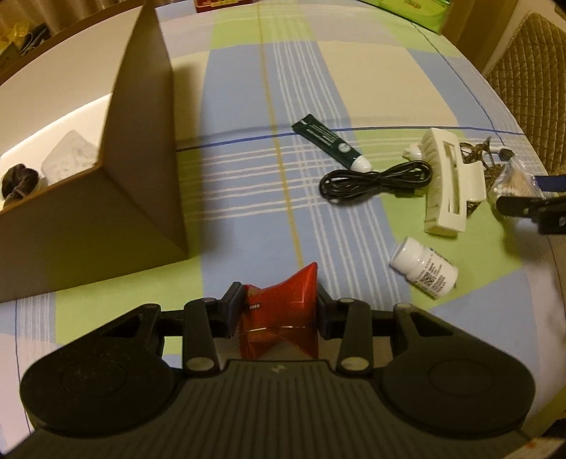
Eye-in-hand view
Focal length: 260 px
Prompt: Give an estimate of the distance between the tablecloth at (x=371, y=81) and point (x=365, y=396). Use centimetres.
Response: 31.4

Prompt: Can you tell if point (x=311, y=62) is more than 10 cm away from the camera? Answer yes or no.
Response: Yes.

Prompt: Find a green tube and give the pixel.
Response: (x=329, y=145)

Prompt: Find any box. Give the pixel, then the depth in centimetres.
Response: (x=142, y=198), 11.2 cm

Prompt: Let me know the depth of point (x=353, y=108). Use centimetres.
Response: 24.4

